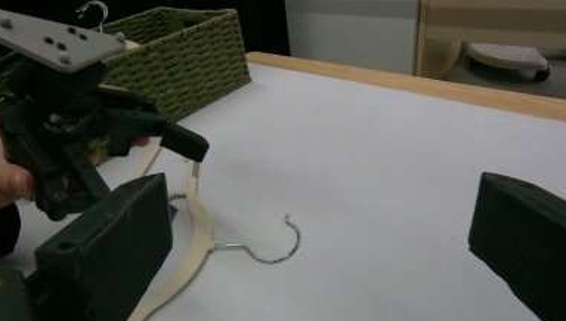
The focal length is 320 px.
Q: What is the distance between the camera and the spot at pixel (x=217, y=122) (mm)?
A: Roughly 483 mm.
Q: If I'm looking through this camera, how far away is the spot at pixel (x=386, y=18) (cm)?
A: Roughly 144.0 cm.
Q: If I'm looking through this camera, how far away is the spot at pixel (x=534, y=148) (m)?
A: Roughly 0.321 m.
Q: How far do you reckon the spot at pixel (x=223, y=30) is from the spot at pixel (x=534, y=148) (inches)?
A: Roughly 17.4 in.
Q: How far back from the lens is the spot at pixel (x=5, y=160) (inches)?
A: Roughly 8.4 in.
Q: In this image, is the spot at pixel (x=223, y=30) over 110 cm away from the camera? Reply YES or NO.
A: NO.
